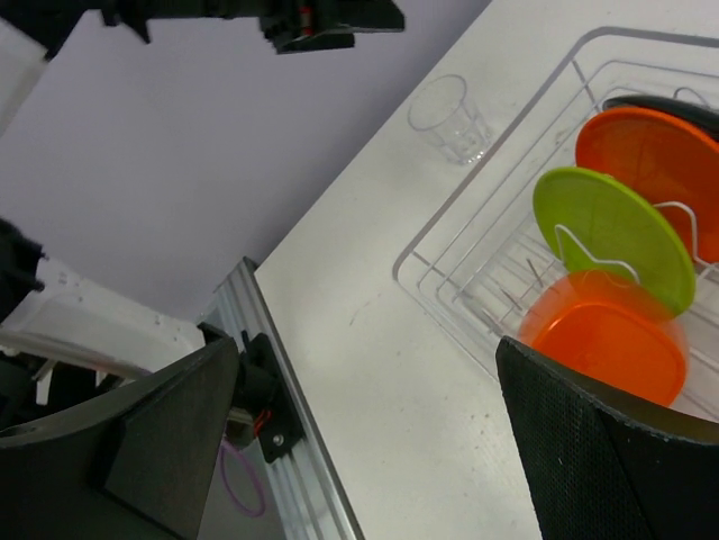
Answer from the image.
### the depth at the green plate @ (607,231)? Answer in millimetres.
346mm

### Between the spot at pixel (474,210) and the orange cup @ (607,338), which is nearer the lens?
the orange cup @ (607,338)

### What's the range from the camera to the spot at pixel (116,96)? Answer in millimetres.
597mm

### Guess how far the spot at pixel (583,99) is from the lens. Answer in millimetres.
516mm

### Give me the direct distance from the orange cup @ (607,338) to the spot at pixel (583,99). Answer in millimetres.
359mm

